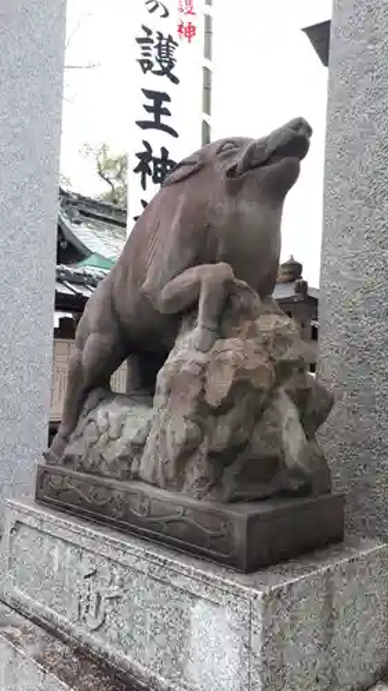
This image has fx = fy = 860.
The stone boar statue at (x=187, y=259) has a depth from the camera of 233.2 centimetres.
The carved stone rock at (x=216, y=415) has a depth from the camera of 211.6 centimetres.
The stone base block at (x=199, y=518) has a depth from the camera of 213.8 centimetres.
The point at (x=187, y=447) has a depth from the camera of 215.2 centimetres.
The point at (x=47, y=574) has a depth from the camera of 252.0 centimetres.
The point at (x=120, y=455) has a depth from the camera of 239.1 centimetres.
